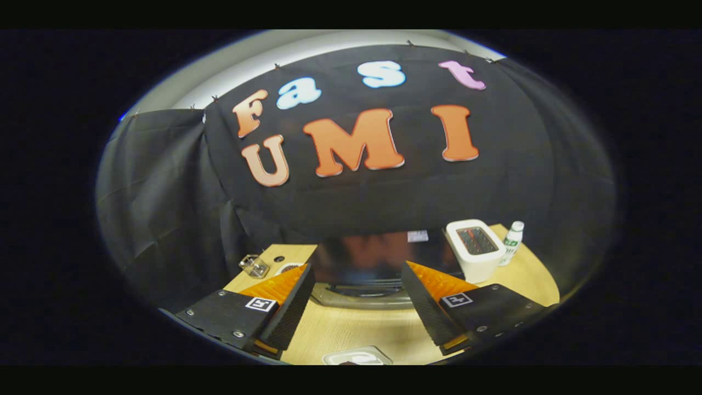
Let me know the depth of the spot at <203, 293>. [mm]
692 millimeters

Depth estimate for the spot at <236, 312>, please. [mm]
60 millimeters

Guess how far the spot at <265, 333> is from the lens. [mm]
56 millimeters

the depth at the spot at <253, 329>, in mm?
52 millimeters

